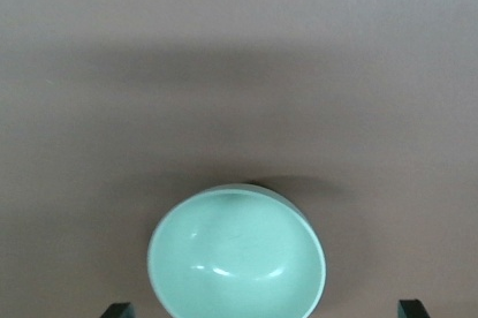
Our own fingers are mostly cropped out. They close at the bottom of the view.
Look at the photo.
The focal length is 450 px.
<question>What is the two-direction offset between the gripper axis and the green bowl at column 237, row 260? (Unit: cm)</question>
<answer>You'd move 3.9cm to the left and 6.6cm down.</answer>
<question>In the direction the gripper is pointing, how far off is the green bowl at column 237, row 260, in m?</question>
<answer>It's 0.215m.</answer>
